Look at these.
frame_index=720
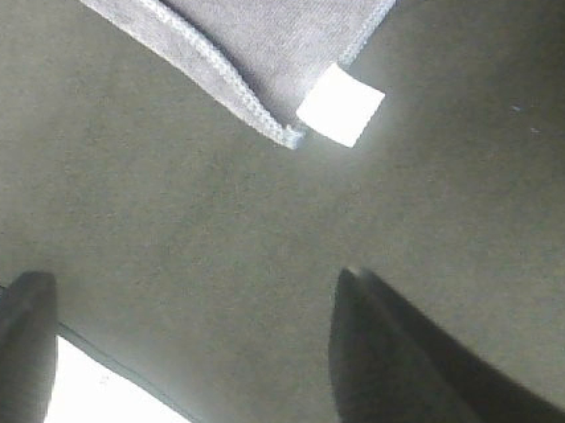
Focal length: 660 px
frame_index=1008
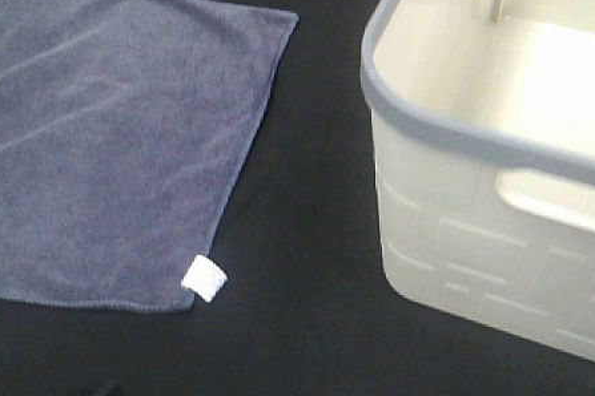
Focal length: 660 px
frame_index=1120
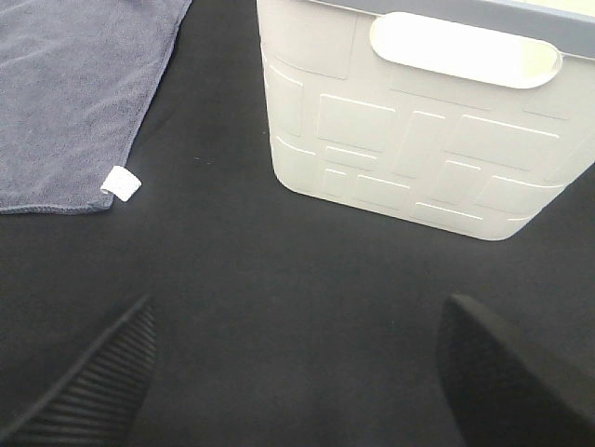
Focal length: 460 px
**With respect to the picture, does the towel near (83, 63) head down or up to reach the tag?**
down

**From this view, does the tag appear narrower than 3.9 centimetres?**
yes

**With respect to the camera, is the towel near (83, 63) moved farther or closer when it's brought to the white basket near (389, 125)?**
closer

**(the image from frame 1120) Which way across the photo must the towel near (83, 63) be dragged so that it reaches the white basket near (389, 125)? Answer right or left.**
right

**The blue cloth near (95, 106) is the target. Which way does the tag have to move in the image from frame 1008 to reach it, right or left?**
left

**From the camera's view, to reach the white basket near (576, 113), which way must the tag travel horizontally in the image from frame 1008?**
right

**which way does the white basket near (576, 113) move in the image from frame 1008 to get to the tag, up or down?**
down

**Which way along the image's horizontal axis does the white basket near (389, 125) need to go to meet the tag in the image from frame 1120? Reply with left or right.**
left

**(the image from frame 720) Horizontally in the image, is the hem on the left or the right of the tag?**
left

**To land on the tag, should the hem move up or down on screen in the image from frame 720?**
down

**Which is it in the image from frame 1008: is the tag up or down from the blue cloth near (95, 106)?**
down

